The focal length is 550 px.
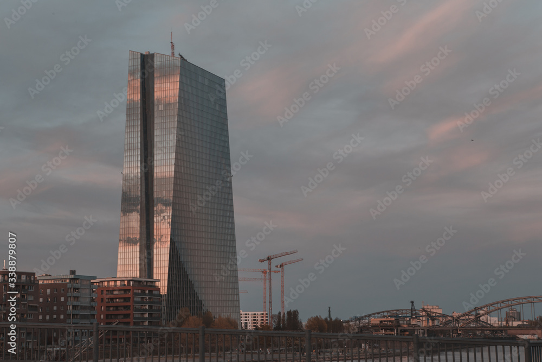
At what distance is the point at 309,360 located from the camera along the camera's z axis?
16.8 m

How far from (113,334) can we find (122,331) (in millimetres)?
1191

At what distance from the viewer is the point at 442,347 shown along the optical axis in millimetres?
15750

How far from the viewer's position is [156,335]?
19203mm

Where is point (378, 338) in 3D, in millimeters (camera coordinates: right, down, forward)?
(3159, 4631, 16016)

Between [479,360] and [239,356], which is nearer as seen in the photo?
[479,360]

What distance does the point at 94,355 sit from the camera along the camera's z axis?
19.2 metres

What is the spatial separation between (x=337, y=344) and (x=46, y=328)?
37.6ft

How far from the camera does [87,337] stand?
67.3 ft

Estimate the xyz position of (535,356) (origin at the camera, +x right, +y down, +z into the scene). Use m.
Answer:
(7.39, 4.91, 15.26)

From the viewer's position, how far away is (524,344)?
1503cm

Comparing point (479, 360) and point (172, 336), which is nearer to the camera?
point (479, 360)

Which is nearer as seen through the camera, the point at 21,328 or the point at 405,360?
the point at 405,360

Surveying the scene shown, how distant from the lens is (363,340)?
16.5 meters

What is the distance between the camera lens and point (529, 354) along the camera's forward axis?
14977 mm

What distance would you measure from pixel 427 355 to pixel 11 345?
52.5ft

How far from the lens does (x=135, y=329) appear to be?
738 inches

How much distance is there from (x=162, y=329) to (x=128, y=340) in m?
3.67

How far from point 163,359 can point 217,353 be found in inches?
100

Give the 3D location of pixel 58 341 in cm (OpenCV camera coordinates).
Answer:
(-827, 625, 2125)

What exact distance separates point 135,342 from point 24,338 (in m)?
4.80
